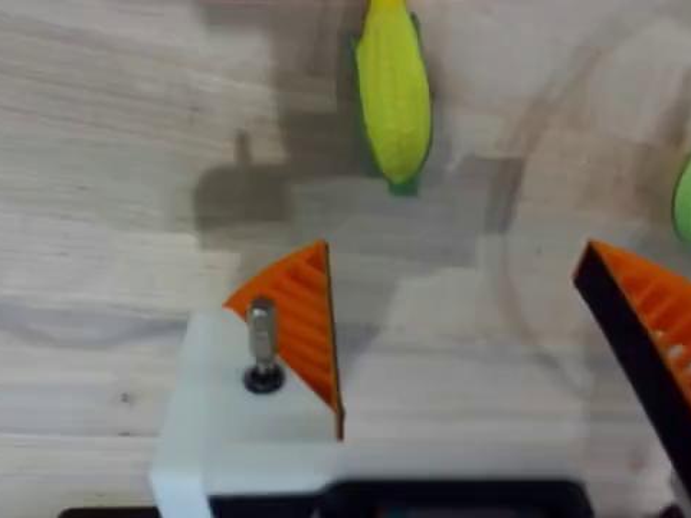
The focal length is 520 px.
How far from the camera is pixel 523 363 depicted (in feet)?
1.17

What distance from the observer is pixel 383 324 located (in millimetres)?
326

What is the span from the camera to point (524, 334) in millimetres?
351

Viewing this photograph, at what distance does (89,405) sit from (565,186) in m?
0.31

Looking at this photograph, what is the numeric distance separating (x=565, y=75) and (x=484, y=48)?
5.3cm

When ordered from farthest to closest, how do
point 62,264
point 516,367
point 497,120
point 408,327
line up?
point 516,367 → point 408,327 → point 497,120 → point 62,264

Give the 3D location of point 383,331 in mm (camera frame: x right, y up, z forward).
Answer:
(24, -46, 328)

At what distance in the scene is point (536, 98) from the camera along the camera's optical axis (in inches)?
12.11

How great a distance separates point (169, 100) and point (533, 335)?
0.27 meters

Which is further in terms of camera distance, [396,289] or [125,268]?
[396,289]

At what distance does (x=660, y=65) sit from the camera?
319mm

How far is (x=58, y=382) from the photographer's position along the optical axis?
0.29 m

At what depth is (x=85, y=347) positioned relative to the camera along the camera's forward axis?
291 mm

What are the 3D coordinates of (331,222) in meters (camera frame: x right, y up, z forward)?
(-0.008, 0.021, 0.301)

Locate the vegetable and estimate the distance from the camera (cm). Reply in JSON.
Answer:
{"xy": [393, 92], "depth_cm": 26.4}

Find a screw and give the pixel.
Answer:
(261, 343)

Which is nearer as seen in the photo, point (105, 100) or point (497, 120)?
point (105, 100)

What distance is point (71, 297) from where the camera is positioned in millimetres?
281

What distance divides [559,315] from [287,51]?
0.24 metres
